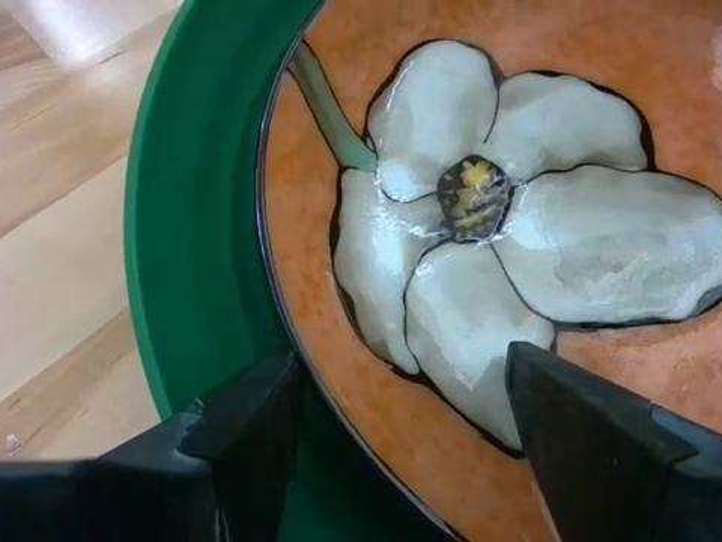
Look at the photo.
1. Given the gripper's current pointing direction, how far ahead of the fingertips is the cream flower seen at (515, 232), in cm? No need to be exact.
4 cm.
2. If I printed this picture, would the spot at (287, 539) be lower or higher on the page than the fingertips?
Lower.
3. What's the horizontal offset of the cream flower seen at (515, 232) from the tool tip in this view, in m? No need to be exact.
0.03 m to the right.
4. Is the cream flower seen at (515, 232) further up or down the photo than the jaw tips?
Up.
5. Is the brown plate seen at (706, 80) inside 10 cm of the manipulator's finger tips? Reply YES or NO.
NO.
